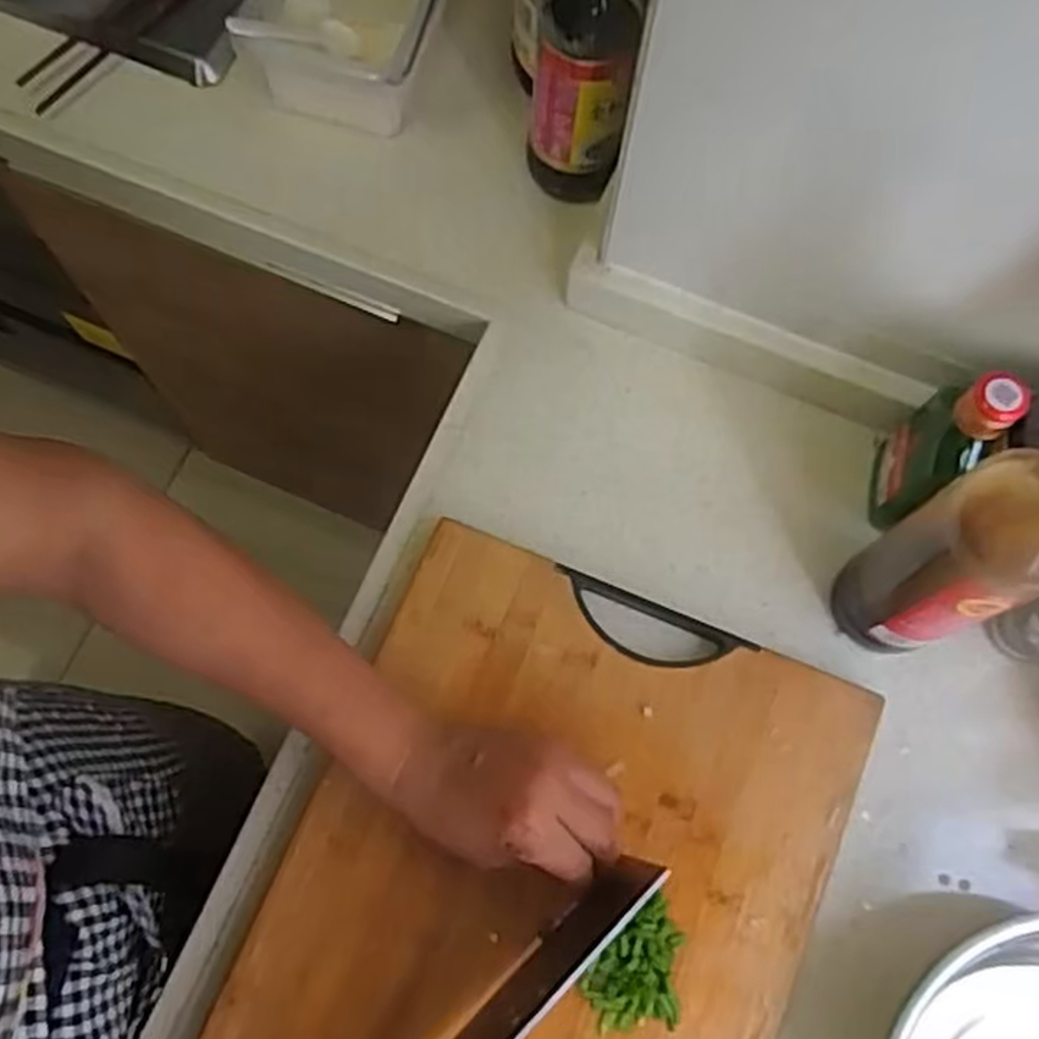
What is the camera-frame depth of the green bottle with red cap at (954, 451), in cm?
54.1
